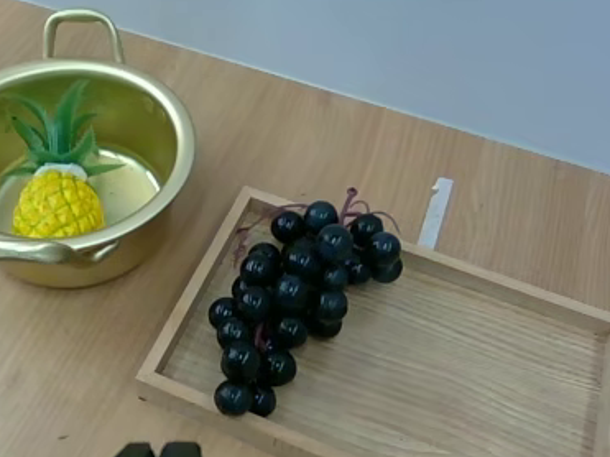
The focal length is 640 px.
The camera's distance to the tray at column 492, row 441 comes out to 364 mm.
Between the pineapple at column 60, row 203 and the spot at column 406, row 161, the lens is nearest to the pineapple at column 60, row 203.
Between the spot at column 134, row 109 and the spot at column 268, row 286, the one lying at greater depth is the spot at column 134, row 109.
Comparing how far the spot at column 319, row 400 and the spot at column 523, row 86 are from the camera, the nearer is the spot at column 319, row 400.
